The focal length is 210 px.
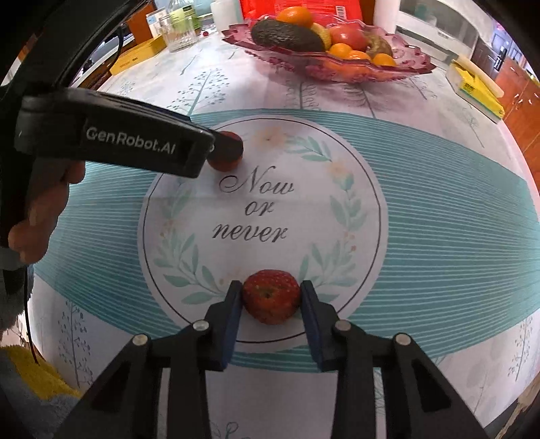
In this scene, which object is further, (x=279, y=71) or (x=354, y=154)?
(x=279, y=71)

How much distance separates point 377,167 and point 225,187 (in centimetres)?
12.8

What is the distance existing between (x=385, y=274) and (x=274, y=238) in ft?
0.271

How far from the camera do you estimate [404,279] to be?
0.122 metres

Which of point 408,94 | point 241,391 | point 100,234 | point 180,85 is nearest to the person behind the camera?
point 241,391

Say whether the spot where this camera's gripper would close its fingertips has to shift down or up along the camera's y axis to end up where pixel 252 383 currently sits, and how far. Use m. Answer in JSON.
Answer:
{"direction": "down", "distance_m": 0.063}

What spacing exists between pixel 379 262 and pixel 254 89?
226 millimetres

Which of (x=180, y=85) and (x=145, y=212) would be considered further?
(x=180, y=85)

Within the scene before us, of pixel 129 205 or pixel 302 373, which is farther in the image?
pixel 129 205

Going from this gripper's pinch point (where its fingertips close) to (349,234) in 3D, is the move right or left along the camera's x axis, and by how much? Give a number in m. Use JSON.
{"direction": "right", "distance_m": 0.054}

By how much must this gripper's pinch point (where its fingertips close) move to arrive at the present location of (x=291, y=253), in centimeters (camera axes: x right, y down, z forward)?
(1.3, -2.3, 0.7)

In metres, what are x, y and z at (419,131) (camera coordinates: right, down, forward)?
(0.169, -0.115, 0.168)

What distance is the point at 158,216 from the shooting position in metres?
0.154

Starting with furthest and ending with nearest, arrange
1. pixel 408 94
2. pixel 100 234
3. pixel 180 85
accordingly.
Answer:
pixel 180 85
pixel 408 94
pixel 100 234

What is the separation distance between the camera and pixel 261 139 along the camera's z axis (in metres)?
0.171

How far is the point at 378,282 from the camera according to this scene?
0.406 ft

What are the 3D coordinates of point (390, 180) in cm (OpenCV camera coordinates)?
(10.1, -4.3, 14.9)

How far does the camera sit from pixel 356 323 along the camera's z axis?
0.383 ft

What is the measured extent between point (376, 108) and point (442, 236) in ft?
0.507

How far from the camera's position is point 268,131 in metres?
0.174

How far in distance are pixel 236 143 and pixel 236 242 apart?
2.88 inches

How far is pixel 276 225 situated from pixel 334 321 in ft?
0.261

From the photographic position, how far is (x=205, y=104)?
20.1cm

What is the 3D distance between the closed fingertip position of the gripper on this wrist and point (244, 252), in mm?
31

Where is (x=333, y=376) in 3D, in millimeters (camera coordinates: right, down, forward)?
(41, 94, 106)

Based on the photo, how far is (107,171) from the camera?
0.602ft

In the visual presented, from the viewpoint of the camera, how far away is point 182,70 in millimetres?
254
